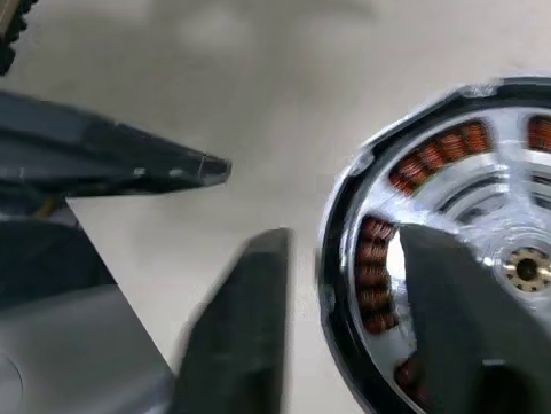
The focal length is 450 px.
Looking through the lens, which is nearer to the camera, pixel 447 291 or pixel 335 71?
pixel 447 291

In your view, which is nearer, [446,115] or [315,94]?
[446,115]

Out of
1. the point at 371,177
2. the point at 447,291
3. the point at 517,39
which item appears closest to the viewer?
the point at 447,291

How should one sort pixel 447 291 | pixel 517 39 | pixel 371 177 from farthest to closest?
pixel 517 39 → pixel 371 177 → pixel 447 291

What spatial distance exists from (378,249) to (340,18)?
0.088 metres

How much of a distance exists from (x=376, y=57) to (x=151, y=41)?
0.273ft

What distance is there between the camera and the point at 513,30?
0.137 m

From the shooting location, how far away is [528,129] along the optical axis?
4.20 inches

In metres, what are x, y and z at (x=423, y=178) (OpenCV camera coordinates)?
(0.034, -0.007, 0.103)

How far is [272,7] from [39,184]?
10.6 centimetres

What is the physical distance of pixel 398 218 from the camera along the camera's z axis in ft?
0.332

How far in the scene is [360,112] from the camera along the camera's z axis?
0.144m

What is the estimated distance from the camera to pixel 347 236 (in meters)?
0.111

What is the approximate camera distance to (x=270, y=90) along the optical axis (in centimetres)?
15.4

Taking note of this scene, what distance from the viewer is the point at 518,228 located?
102 mm

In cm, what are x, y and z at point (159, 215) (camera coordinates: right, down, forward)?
(-3.9, 0.3, 15.4)

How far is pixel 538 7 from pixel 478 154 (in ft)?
0.220

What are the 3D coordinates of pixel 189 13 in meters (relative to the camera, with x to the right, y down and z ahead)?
(-0.032, -0.073, 0.167)

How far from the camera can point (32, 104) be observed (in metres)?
0.092

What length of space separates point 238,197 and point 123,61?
2.81 inches

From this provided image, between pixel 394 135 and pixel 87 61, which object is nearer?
pixel 394 135

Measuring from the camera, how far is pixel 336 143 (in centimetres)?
14.4

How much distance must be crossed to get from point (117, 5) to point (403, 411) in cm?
17.0
